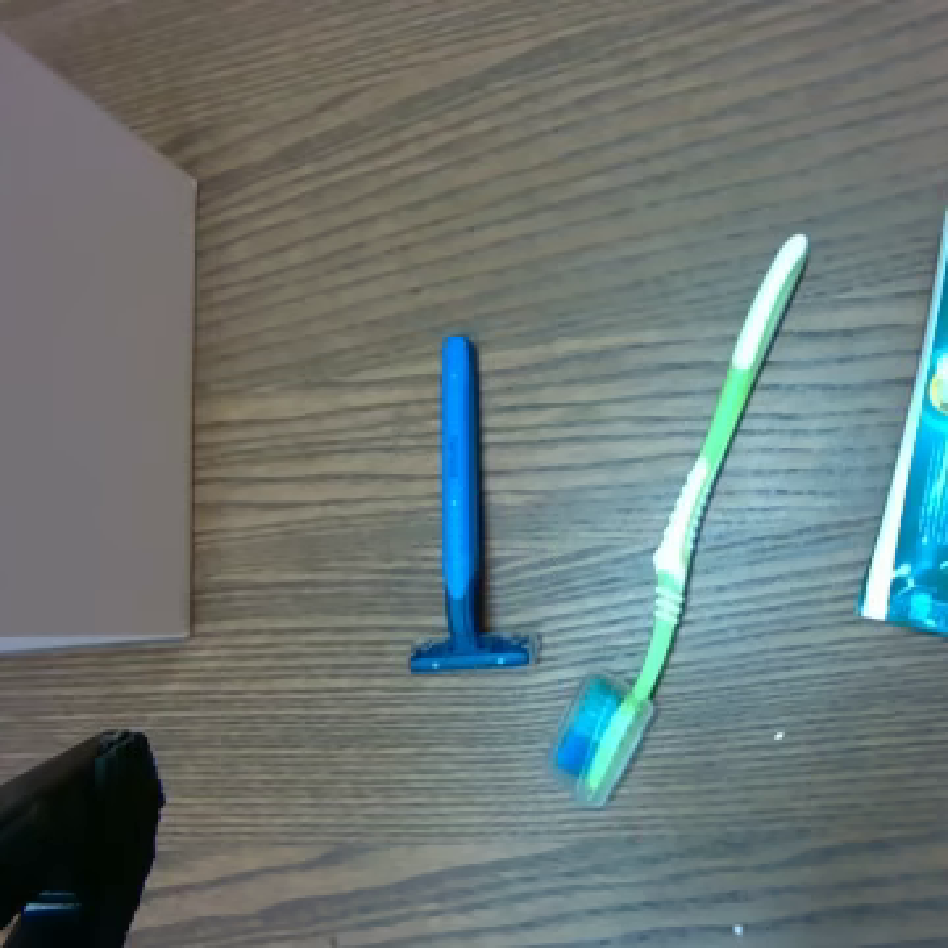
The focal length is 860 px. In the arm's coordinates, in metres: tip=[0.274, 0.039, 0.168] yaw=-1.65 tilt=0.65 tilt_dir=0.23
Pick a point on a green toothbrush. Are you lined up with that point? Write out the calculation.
Green toothbrush: at (606, 720)
Spot straight below the gripper: (682, 686)
Offset right in the picture ≈ -0.021 m
Offset up in the picture ≈ -0.010 m
Picture right, in the arm's axes = (cos(yaw), sin(yaw)) = (cos(-1.65), sin(-1.65)) = (-0.079, -0.997)
Picture up, in the arm's axes = (-sin(yaw), cos(yaw)) = (0.997, -0.079)
Move = offset right * picture right + offset up * picture up = -0.021 * (-0.079, -0.997) + (-0.010) * (0.997, -0.079) = (-0.008, 0.022) m
Goal = tip + move = (0.274, 0.039) + (-0.008, 0.022) = (0.266, 0.061) m
Length of the move = sqrt((-0.008)^2 + 0.022^2) = 0.023 m
Lined up (within 0.02 m)? 0.023 >= 0.02, so no
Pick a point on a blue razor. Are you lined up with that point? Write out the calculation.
Blue razor: at (472, 649)
Spot straight below the gripper: (682, 686)
Offset right in the picture ≈ -0.065 m
Offset up in the picture ≈ 0.011 m
Picture right, in the arm's axes = (cos(yaw), sin(yaw)) = (cos(-1.65), sin(-1.65)) = (-0.079, -0.997)
Picture up, in the arm's axes = (-sin(yaw), cos(yaw)) = (0.997, -0.079)
Move = offset right * picture right + offset up * picture up = -0.065 * (-0.079, -0.997) + 0.011 * (0.997, -0.079) = (0.016, 0.064) m
Goal = tip + move = (0.274, 0.039) + (0.016, 0.064) = (0.290, 0.103) m
Length of the move = sqrt(0.016^2 + 0.064^2) = 0.066 m
Lined up (within 0.02 m)? 0.066 >= 0.02, so no
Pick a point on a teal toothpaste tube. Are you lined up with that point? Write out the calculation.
Teal toothpaste tube: at (922, 583)
Spot straight below the gripper: (682, 686)
Offset right in the picture ≈ 0.070 m
Offset up in the picture ≈ 0.031 m
Picture right, in the arm's axes = (cos(yaw), sin(yaw)) = (cos(-1.65), sin(-1.65)) = (-0.079, -0.997)
Picture up, in the arm's axes = (-sin(yaw), cos(yaw)) = (0.997, -0.079)
Move = offset right * picture right + offset up * picture up = 0.070 * (-0.079, -0.997) + 0.031 * (0.997, -0.079) = (0.025, -0.072) m
Goal = tip + move = (0.274, 0.039) + (0.025, -0.072) = (0.299, -0.033) m
Length of the move = sqrt(0.025^2 + (-0.072)^2) = 0.076 m
Lined up (within 0.02 m)? 0.076 >= 0.02, so no
